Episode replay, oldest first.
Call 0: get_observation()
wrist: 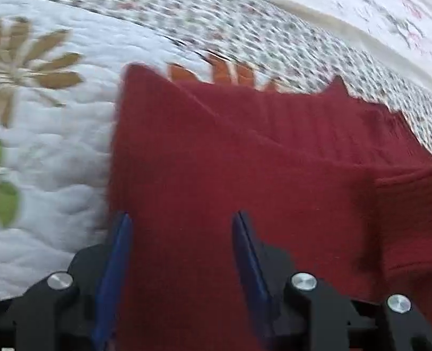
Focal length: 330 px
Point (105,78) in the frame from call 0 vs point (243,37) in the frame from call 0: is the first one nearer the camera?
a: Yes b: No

a: Yes

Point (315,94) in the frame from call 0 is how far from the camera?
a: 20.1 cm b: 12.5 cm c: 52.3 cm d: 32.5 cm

d: 32.5 cm

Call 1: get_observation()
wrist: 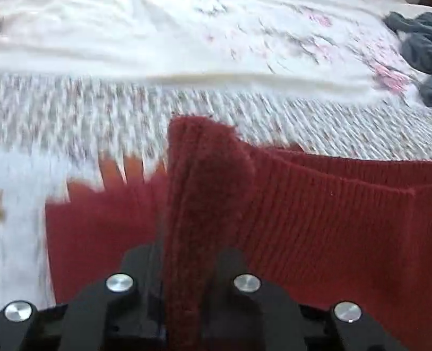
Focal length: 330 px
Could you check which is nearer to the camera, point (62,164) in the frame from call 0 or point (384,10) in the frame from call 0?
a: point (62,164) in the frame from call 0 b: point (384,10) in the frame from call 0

a: point (62,164) in the frame from call 0

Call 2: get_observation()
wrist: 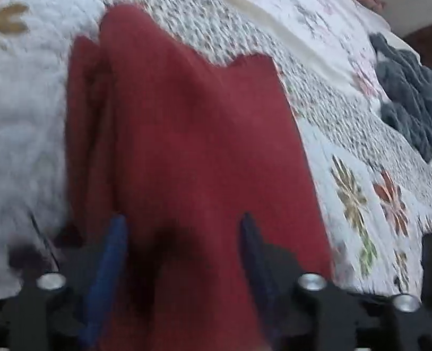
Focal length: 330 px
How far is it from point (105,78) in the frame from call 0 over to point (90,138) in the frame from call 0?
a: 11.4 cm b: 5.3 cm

b: 5.3 cm

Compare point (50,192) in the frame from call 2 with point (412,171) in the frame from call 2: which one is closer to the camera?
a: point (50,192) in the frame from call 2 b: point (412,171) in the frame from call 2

a: point (50,192) in the frame from call 2

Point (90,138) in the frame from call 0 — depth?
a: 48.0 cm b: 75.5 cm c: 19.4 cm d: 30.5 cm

c: 19.4 cm

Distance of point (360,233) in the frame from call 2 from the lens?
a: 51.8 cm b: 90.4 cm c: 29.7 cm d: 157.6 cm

a: 51.8 cm

